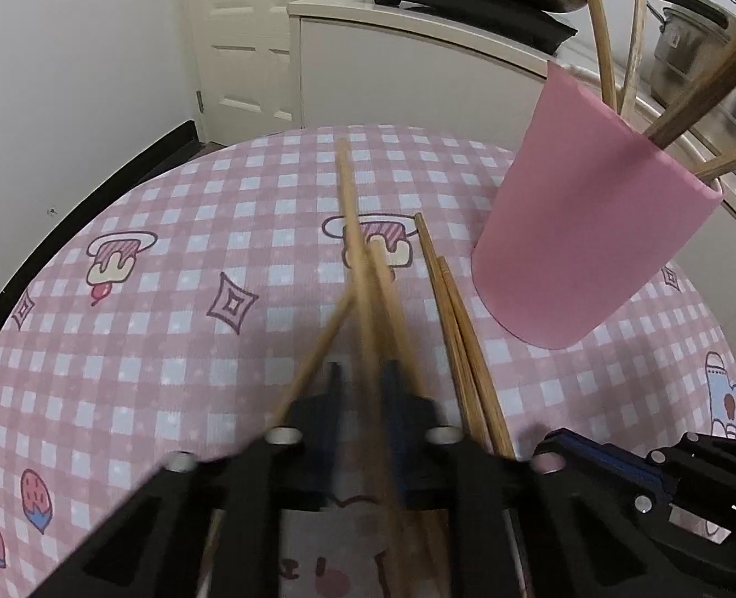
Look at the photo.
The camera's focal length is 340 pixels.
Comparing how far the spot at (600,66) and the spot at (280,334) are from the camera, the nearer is the spot at (600,66).
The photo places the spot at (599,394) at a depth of 13.6 cm.
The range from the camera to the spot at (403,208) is 18.9 cm.
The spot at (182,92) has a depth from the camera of 115.8 cm.
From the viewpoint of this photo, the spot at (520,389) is 13.6 cm away.
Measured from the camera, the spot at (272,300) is 15.0 cm away.
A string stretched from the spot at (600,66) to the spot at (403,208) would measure 13.2 cm.
